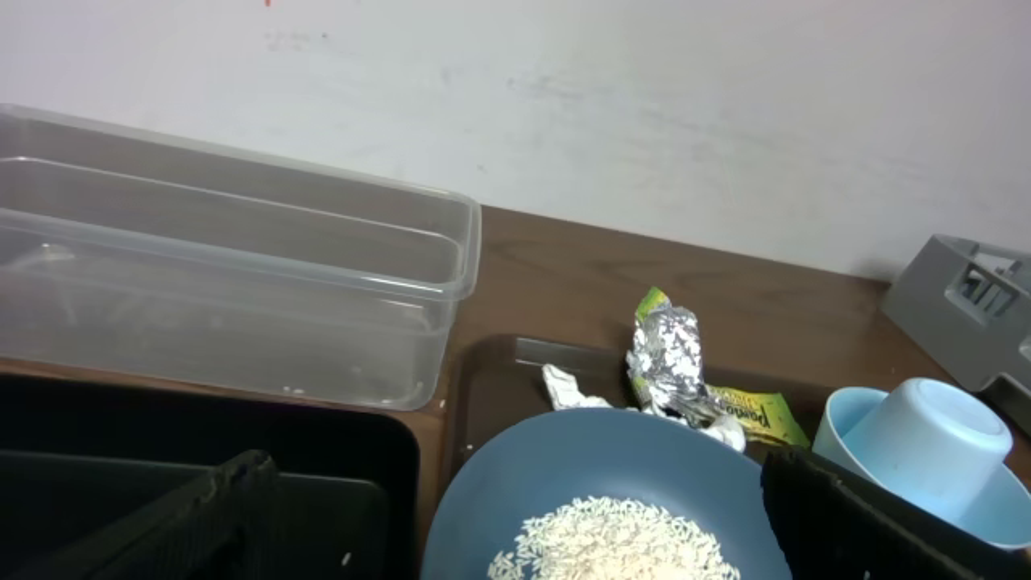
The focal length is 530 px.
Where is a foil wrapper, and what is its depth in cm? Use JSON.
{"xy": [664, 360], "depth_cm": 36.4}
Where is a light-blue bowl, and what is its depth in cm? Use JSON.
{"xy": [996, 517], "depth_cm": 30.6}
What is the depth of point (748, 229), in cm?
65.2
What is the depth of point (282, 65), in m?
0.527
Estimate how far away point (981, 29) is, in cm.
54.9
